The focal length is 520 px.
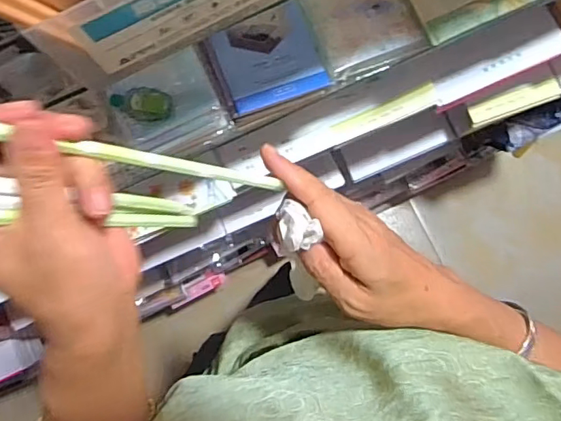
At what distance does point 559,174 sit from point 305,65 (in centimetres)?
115.3

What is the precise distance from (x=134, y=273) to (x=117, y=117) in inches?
9.33

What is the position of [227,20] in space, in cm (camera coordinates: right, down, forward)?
(-3.6, -12.9, 34.8)

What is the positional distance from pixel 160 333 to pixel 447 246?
2.642 ft

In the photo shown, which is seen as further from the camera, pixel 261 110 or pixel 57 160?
pixel 261 110

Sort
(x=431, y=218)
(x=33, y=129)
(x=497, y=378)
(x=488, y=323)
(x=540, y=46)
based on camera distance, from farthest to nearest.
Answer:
(x=431, y=218) → (x=540, y=46) → (x=488, y=323) → (x=497, y=378) → (x=33, y=129)

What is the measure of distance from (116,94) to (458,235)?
116.8cm

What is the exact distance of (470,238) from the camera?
1.440 meters

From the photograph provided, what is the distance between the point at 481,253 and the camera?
1.446m

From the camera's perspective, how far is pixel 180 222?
0.315m

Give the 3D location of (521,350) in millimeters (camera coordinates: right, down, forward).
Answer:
(168, 98, 363)

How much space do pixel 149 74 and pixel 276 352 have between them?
0.282 m

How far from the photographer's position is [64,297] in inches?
9.50

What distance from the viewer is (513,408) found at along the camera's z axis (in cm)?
28.6

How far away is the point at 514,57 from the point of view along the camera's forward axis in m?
0.687

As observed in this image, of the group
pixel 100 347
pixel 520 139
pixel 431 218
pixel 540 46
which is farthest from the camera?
pixel 431 218

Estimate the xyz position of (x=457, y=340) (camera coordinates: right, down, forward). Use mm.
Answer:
(114, 84, 333)

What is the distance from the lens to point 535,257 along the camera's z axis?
4.765ft

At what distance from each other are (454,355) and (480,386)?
0.026 meters

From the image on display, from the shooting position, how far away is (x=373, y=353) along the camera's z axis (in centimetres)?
33.7

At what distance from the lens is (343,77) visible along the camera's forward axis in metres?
0.543

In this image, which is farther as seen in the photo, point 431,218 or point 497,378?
point 431,218

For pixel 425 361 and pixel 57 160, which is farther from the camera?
pixel 425 361
